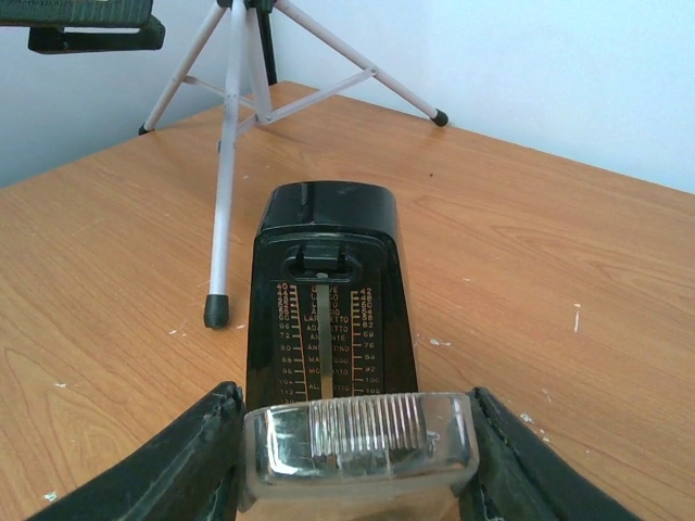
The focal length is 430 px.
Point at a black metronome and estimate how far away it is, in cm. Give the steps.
Pixel: (329, 320)
Edges: (251, 298), (406, 282)
Size in the image = √((406 − 251)² + (298 − 282)²) = 156 px
Physical size ≈ 4.4 cm
Depth = focal length × physical size / size in the image = 430 × 4.4 / 156 = 12.1 cm
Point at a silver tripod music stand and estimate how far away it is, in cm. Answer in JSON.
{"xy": [242, 18], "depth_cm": 39.6}
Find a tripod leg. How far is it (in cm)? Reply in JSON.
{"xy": [215, 317], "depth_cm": 33.3}
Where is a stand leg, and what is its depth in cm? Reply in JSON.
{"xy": [353, 59], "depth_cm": 50.7}
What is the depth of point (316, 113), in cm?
67.7
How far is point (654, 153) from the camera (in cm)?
49.0
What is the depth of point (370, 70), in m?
0.52
